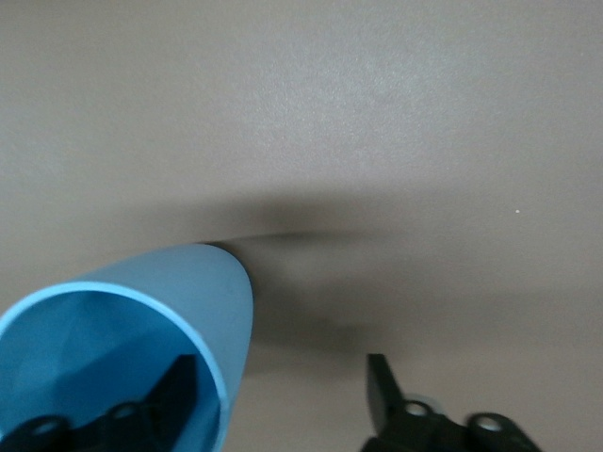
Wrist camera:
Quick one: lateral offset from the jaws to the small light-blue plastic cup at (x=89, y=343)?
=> 3.3 inches left.
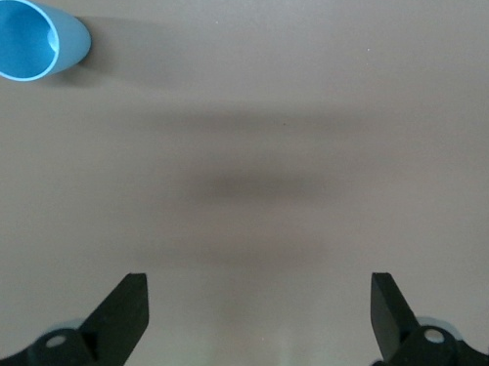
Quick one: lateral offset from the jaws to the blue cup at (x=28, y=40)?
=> 11.1 inches left.
